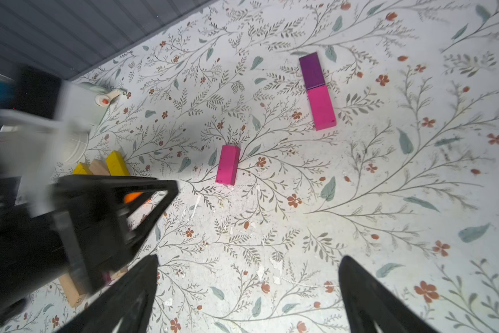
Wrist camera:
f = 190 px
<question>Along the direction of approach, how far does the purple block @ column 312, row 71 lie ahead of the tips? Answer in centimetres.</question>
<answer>27.4 centimetres</answer>
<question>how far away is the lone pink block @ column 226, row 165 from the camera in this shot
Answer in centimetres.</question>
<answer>32.1 centimetres</answer>
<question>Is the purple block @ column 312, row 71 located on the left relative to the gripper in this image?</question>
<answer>Nope</answer>
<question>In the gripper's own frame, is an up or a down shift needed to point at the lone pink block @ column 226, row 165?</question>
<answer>Down</answer>
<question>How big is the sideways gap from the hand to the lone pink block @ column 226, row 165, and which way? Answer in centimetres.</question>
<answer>Left 3.9 centimetres</answer>
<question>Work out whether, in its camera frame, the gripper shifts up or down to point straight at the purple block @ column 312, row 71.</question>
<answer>Up</answer>
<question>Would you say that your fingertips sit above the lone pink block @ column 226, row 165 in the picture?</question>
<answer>Nope</answer>
